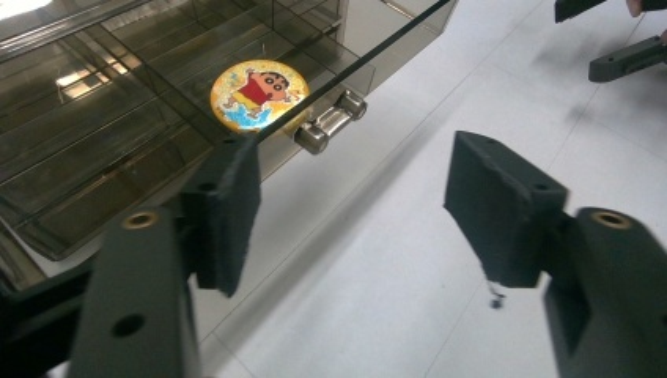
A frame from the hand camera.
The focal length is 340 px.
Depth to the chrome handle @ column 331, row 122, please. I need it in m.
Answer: roughly 0.136 metres
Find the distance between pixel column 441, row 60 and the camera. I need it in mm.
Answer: roughly 298 millimetres
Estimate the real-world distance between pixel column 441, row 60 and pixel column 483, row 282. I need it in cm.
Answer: roughly 19.6 centimetres
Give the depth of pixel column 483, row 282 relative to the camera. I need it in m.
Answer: roughly 0.193 metres
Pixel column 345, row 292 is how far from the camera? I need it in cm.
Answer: roughly 18.3 centimetres
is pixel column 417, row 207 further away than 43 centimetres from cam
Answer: no
